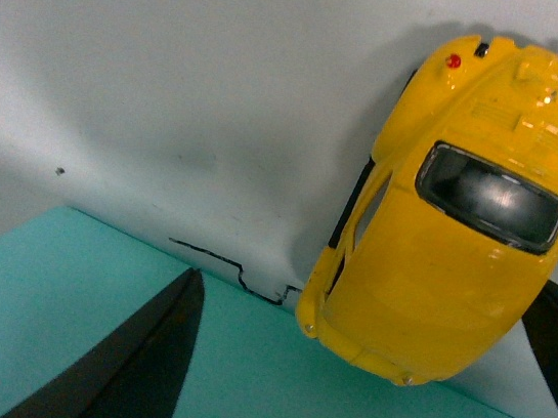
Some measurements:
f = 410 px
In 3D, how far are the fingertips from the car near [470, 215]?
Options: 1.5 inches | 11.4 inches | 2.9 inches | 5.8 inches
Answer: 1.5 inches
